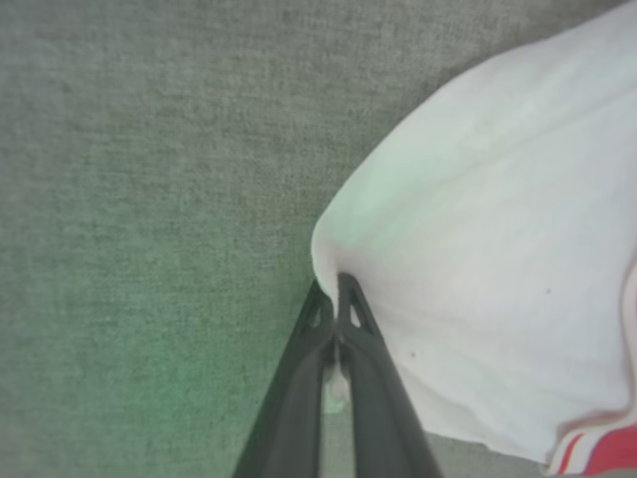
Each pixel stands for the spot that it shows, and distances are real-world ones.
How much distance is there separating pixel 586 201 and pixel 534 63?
44 millimetres

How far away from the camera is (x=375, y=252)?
0.09 metres

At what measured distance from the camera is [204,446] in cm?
10.2

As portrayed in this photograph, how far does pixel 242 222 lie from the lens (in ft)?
0.26

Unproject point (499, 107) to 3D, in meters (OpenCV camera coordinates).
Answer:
(0.044, -0.032, 0.076)

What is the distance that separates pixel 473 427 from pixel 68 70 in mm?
153

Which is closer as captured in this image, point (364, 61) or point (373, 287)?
point (364, 61)

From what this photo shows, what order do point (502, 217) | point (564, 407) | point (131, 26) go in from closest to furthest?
point (131, 26) → point (502, 217) → point (564, 407)

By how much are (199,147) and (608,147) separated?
108 mm

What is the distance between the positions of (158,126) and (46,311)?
0.181 feet

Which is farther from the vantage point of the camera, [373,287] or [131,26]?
[373,287]

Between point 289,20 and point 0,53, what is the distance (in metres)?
0.06

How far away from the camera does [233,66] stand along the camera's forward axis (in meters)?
0.07

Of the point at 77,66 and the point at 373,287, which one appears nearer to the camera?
the point at 77,66

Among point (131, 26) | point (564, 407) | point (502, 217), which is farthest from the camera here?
point (564, 407)

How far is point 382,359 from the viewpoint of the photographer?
0.07 meters

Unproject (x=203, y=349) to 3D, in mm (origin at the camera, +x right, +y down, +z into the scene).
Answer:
(-31, 30, 90)

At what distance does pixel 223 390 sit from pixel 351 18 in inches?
3.94

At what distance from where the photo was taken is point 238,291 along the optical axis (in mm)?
85

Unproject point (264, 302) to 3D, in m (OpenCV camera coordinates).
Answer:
(-0.014, 0.016, 0.086)

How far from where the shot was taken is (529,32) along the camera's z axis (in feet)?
0.23

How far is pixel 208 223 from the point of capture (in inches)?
3.09

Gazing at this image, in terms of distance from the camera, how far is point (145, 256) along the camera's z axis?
8.0 cm
